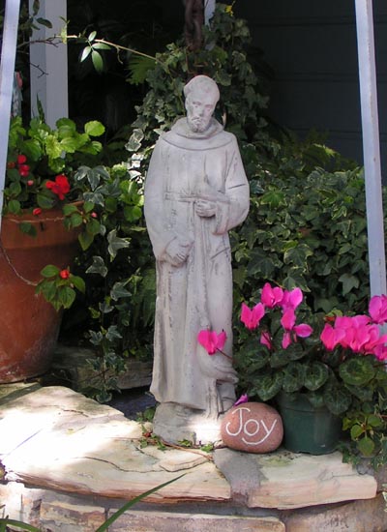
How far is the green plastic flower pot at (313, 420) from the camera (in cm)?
373.4
